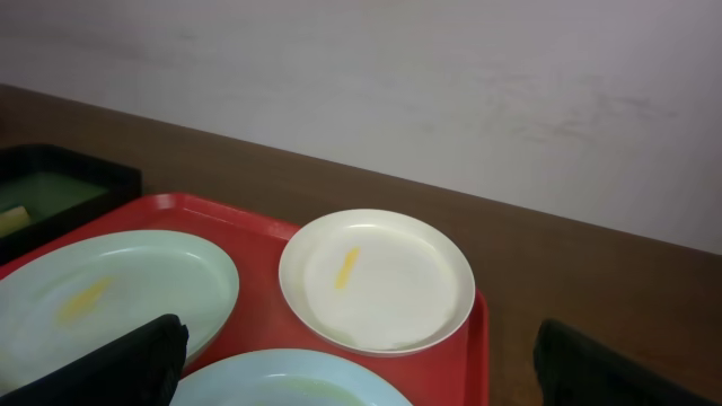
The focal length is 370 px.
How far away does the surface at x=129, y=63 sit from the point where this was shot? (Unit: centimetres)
71.9 cm
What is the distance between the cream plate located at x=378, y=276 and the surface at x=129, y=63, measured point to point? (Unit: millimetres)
683 mm
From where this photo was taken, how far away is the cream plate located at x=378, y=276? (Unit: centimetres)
37.6 cm
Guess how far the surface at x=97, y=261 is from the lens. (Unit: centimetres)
34.9 cm
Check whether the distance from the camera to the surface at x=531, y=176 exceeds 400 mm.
yep
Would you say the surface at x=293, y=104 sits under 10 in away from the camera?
nope
